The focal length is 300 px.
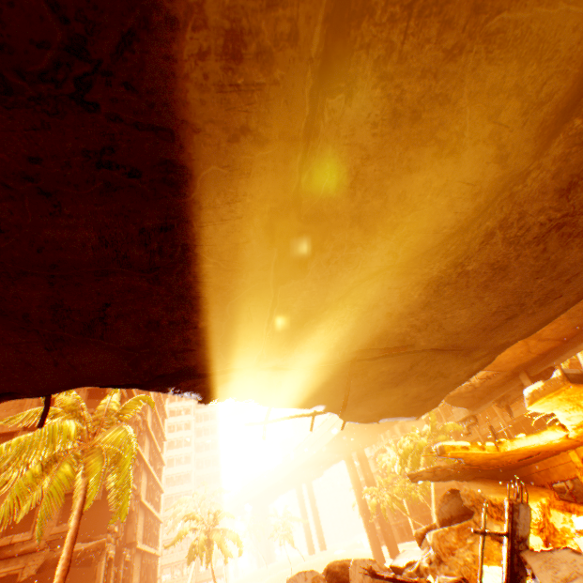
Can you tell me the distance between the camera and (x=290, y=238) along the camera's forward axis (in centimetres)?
124

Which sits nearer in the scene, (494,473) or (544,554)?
(544,554)

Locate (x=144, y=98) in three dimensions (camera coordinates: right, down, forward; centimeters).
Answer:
(-40, -52, 81)

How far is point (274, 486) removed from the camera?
249ft

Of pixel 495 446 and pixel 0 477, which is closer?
pixel 495 446

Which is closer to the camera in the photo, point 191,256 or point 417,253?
point 191,256

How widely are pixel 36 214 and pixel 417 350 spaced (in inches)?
99.0

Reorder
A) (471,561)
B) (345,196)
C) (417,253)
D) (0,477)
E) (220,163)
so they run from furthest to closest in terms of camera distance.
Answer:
(0,477), (471,561), (417,253), (345,196), (220,163)

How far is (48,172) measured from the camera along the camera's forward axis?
0.87 meters

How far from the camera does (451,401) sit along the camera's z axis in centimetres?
1475

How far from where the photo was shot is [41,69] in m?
0.71

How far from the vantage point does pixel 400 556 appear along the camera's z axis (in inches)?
470

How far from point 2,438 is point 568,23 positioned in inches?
1065

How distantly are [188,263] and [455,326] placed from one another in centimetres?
186

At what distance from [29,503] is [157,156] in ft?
60.4

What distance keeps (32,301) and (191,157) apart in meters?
0.93

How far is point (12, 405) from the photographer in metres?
19.5

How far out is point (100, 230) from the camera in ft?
3.41

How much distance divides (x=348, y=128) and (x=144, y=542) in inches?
1470

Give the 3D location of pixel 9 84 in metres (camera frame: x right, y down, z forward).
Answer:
(-0.68, -0.50, 0.72)

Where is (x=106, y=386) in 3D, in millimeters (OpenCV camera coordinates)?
(-1125, 576, 1826)

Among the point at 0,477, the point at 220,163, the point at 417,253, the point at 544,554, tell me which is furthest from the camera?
the point at 0,477

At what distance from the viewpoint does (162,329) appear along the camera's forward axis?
1.59m
